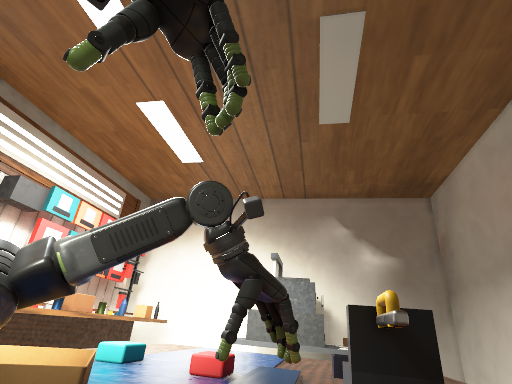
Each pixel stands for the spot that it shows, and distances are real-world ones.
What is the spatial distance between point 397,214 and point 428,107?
8.204ft

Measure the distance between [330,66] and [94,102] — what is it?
2863mm

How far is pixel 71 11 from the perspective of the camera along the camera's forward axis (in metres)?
2.563

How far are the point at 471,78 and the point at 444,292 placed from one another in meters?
3.329

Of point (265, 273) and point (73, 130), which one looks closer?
point (265, 273)

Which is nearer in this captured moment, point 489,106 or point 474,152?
point 489,106

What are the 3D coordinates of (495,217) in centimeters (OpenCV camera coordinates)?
(276.7, 29.5, 336.1)

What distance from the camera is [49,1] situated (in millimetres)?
2496

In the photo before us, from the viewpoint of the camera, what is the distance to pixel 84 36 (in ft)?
9.131

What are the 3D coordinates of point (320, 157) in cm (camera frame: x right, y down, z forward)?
(96.7, -51.7, 435.9)

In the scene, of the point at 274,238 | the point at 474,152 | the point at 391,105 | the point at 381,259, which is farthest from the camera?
the point at 274,238

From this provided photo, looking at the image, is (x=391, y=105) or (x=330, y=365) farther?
(x=391, y=105)

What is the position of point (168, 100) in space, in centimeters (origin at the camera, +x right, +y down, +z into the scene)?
(-105.2, -110.0, 349.8)

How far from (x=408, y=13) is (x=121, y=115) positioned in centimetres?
337.6

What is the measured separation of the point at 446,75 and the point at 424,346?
312.6 cm

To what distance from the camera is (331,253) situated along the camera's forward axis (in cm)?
518.8

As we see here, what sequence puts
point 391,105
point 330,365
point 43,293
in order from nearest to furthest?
point 43,293, point 330,365, point 391,105

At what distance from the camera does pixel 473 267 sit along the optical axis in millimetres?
3844

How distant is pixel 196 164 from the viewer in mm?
4852

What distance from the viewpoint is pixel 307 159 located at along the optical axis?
443.8 centimetres

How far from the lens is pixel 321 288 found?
4.968 m

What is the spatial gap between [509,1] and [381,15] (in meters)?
0.913

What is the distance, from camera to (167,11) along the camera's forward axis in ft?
0.891
